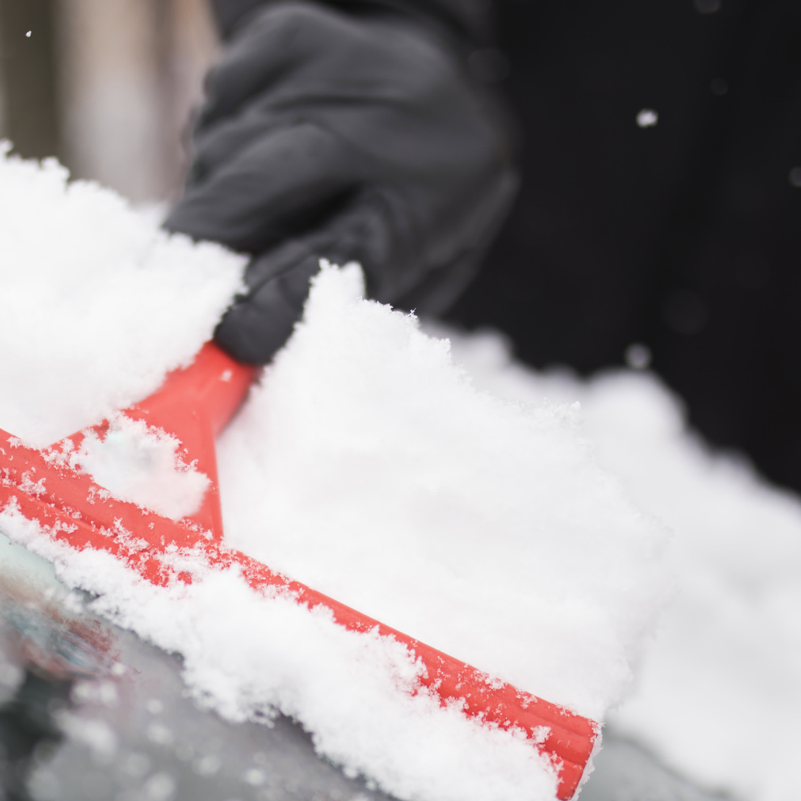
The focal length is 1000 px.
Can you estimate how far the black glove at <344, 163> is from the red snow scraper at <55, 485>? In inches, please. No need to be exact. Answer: 6 in.
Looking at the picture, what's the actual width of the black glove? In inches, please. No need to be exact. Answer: 4 in.
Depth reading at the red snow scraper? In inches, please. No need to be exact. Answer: 8 in.
